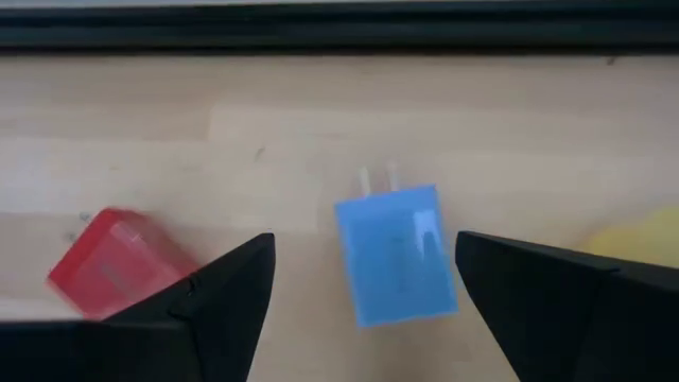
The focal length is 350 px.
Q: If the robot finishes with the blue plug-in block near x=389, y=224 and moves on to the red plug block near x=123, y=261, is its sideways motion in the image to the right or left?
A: left
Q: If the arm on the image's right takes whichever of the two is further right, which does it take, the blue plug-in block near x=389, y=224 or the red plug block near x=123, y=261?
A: the blue plug-in block
